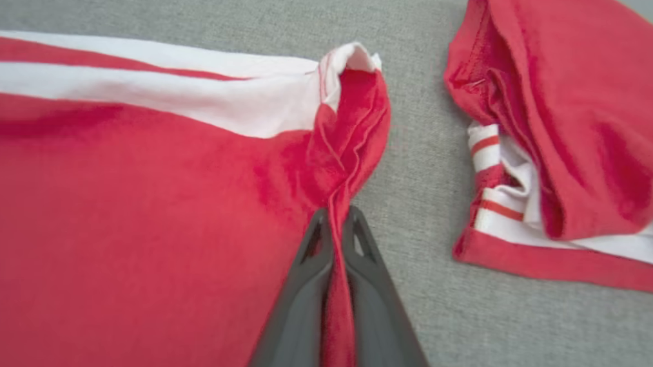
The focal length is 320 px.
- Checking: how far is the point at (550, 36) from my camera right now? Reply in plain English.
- Depth: 6.5 inches.
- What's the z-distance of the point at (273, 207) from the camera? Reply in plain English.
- 4.8 inches, roughly.
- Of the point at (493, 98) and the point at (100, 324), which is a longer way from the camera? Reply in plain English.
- That would be the point at (493, 98).
